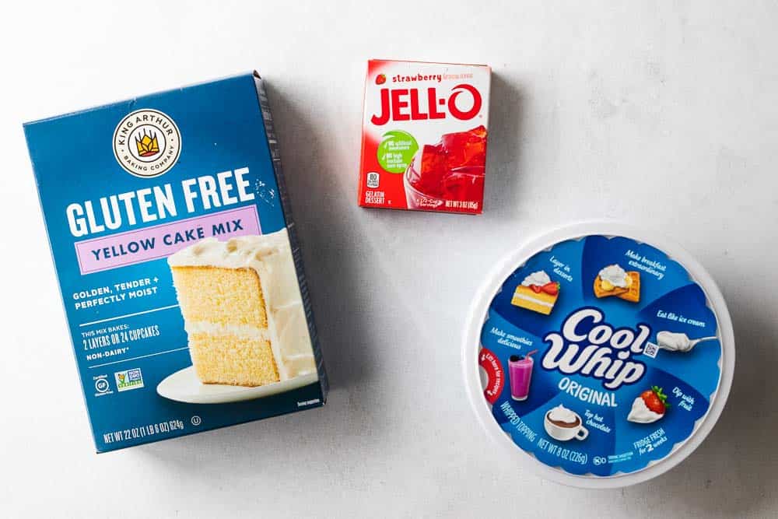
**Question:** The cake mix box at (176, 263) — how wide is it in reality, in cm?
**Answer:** ~13.0 cm

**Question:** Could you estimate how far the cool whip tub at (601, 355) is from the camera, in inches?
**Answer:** ~18.3 in

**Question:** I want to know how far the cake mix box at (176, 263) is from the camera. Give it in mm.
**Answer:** ~459 mm

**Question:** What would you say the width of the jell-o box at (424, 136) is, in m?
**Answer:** ~0.070 m

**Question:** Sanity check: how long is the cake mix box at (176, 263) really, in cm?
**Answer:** ~18.3 cm

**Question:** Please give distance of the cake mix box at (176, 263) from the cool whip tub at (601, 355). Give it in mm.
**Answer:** ~237 mm

